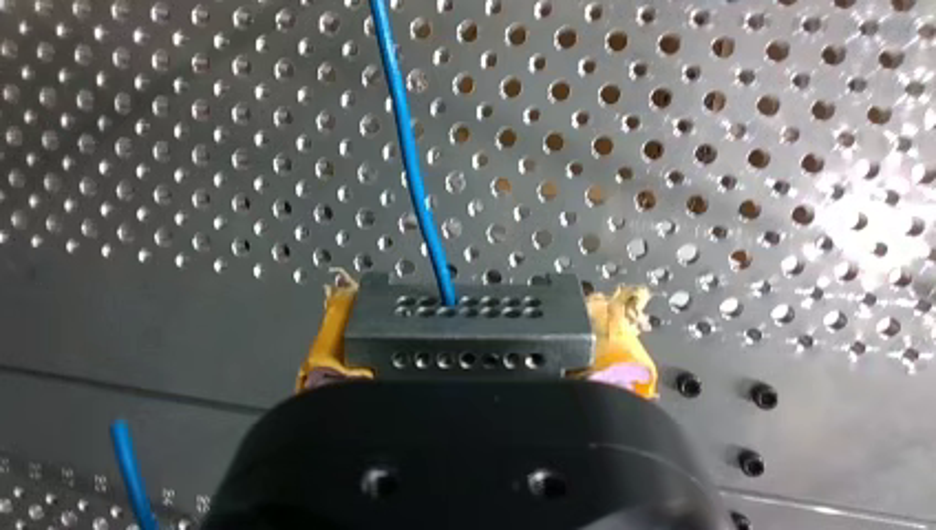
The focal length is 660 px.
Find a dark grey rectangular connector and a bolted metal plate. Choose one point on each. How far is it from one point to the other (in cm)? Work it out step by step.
Dark grey rectangular connector: at (515, 330), depth ≈ 11.1 cm
Bolted metal plate: at (676, 146), depth ≈ 26.6 cm
Difference in the image plane ≈ 9.7 cm
Depth difference = 26.6 − 11.1 = 15.5 cm
Total distance = √(difference in the image plane² + depth difference²) = √(9.7² + 15.5²) = 18.3 cm
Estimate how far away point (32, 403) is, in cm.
35.1
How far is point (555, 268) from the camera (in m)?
0.28
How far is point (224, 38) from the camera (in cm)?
29.4
